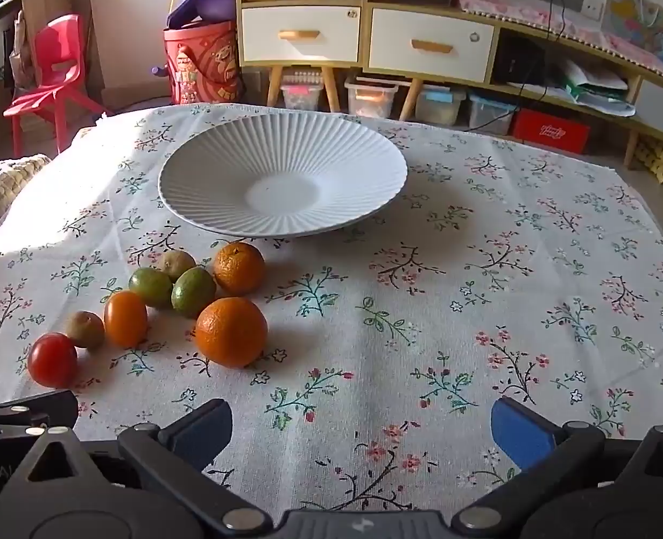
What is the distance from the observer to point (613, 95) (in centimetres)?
100.9

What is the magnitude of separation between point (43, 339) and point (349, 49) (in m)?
1.162

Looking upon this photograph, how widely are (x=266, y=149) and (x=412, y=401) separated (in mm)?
283

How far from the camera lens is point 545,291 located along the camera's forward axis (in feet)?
0.933

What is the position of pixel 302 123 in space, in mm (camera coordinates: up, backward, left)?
(154, -402, 32)

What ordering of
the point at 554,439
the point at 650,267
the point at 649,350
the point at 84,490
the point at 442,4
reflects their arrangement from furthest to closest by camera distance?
the point at 442,4, the point at 650,267, the point at 649,350, the point at 554,439, the point at 84,490

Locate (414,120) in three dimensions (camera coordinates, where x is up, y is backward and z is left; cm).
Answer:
(50.9, -127.6, -27.2)

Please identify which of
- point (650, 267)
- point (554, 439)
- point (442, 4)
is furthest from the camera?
point (442, 4)

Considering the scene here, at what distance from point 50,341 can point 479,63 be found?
1.244 meters

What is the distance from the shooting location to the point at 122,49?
4.474 ft

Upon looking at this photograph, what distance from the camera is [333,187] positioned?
0.355 metres

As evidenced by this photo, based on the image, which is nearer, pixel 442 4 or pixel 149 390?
pixel 149 390

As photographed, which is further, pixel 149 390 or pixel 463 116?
pixel 463 116

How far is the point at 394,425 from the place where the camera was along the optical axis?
0.674 feet

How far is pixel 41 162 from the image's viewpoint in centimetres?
45.9

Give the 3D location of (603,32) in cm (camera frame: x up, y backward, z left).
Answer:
(86.5, -96.9, -91.1)

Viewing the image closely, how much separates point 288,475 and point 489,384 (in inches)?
5.15

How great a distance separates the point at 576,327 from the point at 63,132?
1466mm

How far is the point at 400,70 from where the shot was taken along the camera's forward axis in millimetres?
1118

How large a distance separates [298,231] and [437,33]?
1059mm

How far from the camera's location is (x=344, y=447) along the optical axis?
0.638ft

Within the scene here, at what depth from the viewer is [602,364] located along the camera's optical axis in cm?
23.2
